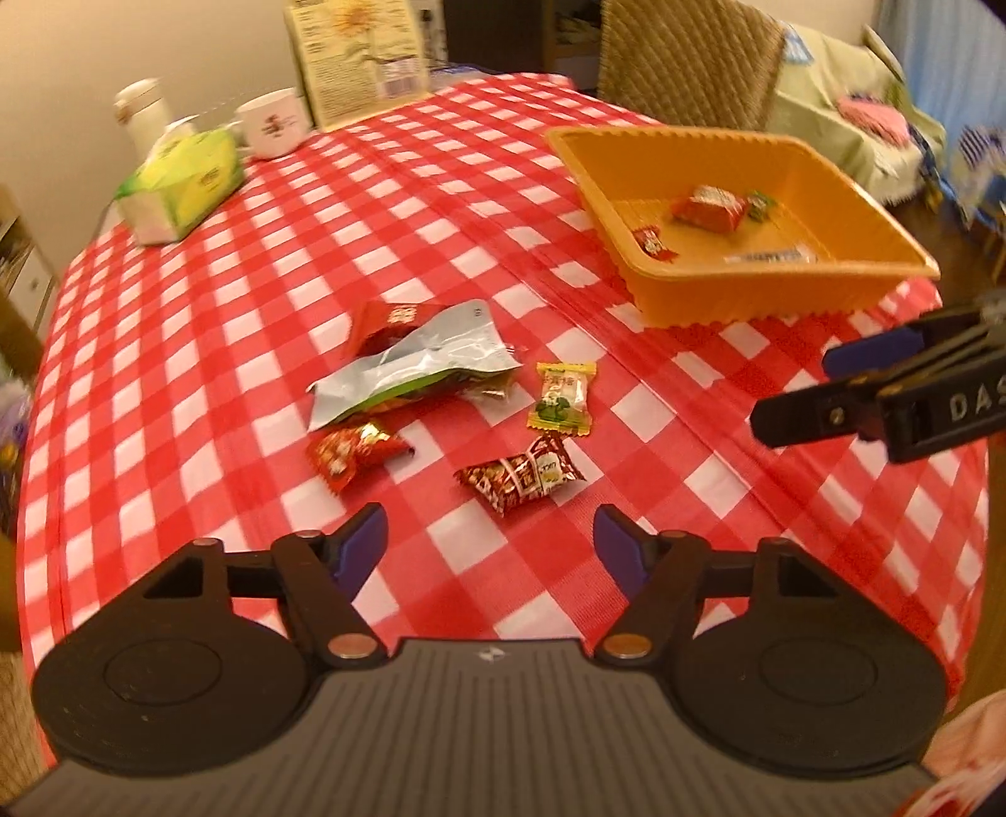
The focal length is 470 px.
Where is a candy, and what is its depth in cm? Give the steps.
Position in the image: (508, 483)
Opposite edges: (479, 493), (568, 454)
Span in the image = sqrt((568 - 479)**2 + (493 - 454)**2) = 97 px
Actual span ~ 4.4 cm
Depth = focal length * actual span / span in the image = 470 * 4.4 / 97 = 21.3 cm
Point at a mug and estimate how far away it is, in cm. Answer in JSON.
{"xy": [274, 120], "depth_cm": 48.1}
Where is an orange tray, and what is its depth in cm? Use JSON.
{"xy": [630, 174], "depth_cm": 35.9}
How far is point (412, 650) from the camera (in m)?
0.060
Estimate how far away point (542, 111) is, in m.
0.536
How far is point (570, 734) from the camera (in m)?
0.043
